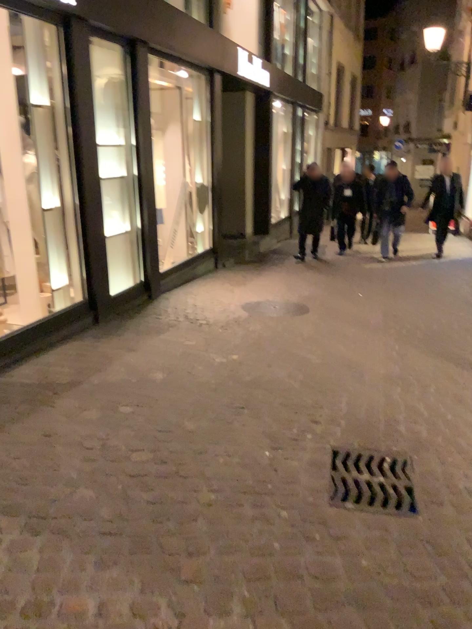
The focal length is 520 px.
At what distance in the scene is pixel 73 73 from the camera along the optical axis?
420 centimetres

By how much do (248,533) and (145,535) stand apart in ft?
1.28

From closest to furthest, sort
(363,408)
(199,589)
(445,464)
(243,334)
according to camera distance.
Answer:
(199,589)
(445,464)
(363,408)
(243,334)

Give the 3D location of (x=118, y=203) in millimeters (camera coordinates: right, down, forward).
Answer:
(-1075, -953, 4789)

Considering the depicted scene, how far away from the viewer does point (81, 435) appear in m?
2.70

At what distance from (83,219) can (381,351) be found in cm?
270

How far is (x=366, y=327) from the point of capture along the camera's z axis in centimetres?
477

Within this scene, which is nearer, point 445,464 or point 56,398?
point 445,464

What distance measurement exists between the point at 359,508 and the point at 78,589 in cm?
114

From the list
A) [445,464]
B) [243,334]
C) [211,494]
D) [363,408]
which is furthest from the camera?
[243,334]

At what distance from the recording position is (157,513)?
2.09 metres

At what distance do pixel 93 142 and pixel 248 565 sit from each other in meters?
3.65

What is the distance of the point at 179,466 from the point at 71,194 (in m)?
2.83

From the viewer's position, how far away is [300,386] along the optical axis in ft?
11.2

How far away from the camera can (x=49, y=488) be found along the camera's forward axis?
2.23 metres

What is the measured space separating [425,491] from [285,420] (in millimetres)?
853

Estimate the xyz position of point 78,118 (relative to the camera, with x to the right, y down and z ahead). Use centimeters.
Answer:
(-128, -156, 427)

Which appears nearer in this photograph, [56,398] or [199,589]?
[199,589]

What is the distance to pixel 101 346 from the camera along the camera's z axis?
404cm

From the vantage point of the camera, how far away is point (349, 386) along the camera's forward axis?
11.2 ft

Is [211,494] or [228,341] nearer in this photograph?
[211,494]

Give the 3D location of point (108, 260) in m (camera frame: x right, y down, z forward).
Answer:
(-1.16, -0.43, 4.76)

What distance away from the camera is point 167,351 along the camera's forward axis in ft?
13.1
